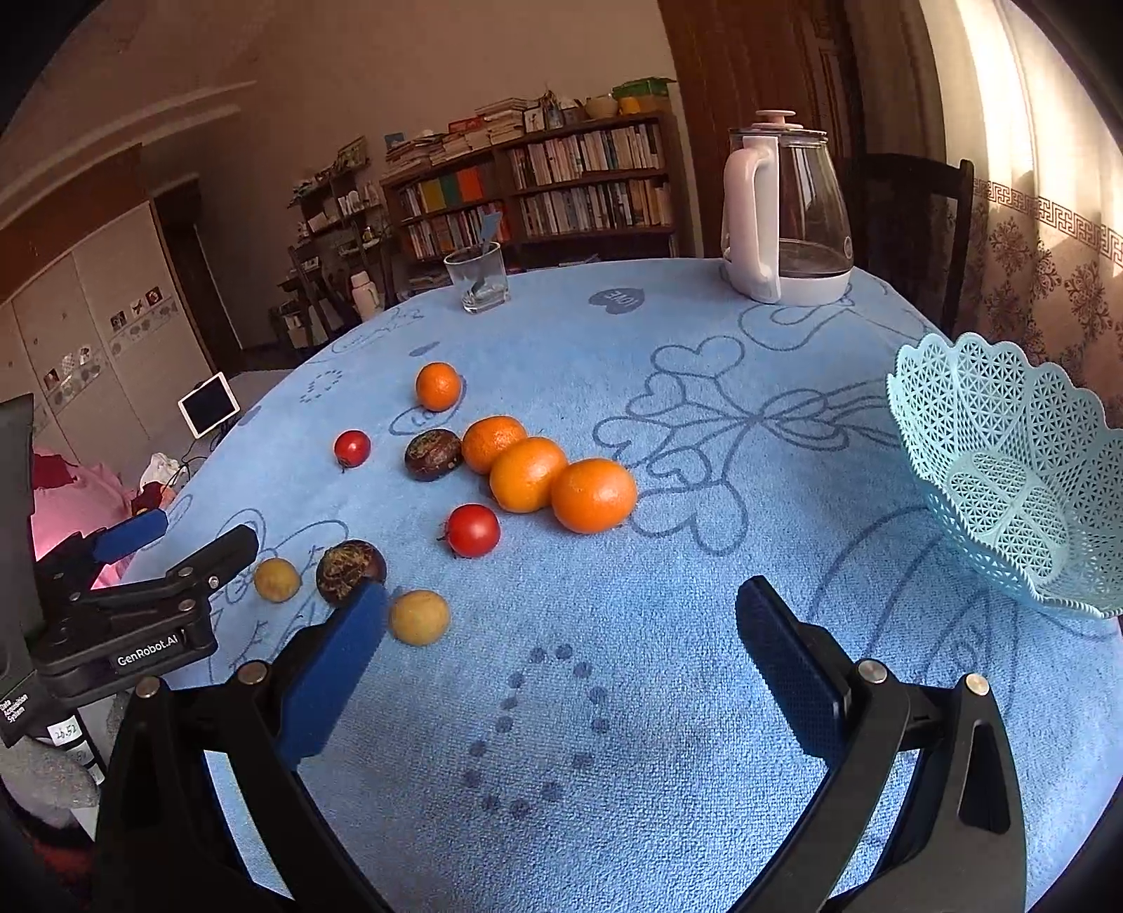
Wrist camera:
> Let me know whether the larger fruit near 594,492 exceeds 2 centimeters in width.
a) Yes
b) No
a)
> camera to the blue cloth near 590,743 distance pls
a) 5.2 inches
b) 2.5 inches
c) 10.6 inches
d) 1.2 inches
a)
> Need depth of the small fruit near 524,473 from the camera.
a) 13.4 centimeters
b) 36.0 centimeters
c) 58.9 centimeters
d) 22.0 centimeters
d)
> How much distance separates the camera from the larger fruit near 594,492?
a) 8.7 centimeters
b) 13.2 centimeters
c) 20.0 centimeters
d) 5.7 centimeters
c)
